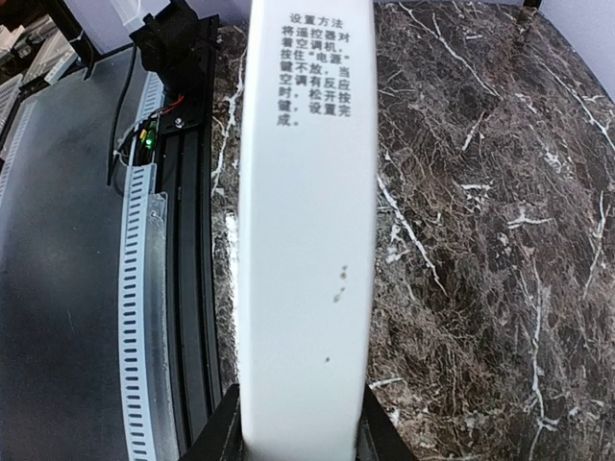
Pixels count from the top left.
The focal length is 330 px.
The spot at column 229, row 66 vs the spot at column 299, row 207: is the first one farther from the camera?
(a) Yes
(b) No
(a)

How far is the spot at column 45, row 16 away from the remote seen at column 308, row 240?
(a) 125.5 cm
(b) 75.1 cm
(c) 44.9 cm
(a)

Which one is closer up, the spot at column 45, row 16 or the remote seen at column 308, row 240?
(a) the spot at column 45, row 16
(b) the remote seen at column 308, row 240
(b)

